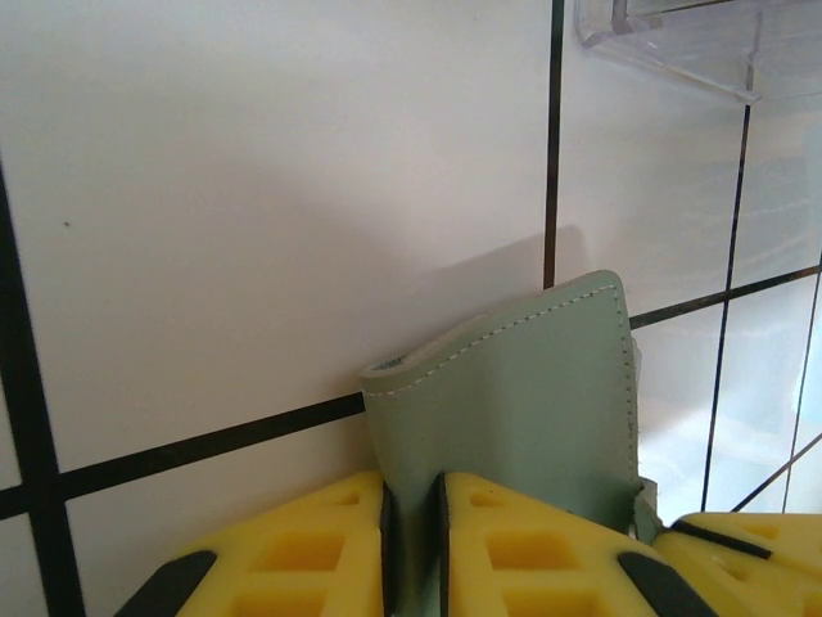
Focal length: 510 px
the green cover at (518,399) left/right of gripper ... right
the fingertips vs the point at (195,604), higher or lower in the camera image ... higher
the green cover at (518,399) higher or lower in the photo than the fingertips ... higher
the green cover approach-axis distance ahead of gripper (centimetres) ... 1
